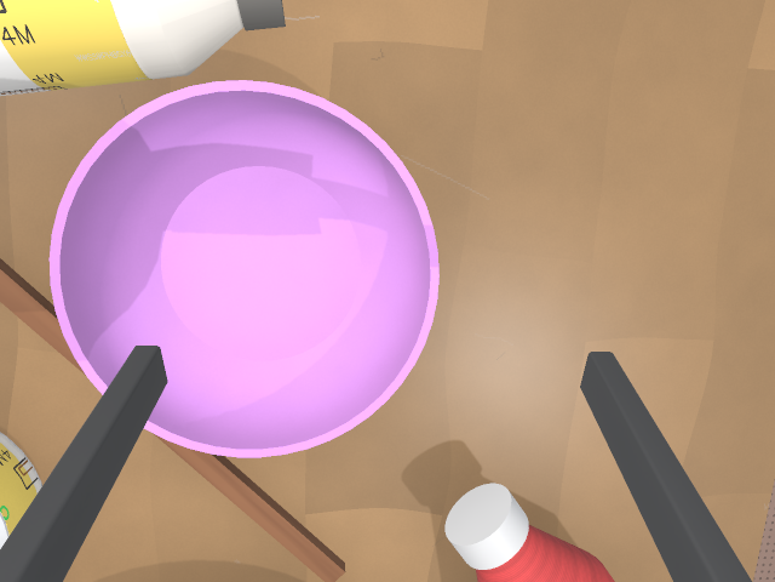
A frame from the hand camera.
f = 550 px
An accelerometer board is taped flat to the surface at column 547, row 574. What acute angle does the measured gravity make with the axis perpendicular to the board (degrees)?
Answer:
40 deg.
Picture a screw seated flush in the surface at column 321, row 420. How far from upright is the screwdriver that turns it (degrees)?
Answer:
79 deg.
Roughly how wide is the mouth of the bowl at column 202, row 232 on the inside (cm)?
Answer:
11.9 centimeters.
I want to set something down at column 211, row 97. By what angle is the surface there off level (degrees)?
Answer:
83 deg.
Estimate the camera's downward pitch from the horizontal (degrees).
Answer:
78 deg.
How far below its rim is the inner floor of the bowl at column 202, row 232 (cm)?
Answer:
3.5 centimeters.
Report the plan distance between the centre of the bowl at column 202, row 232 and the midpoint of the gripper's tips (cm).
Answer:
3.7 centimeters.
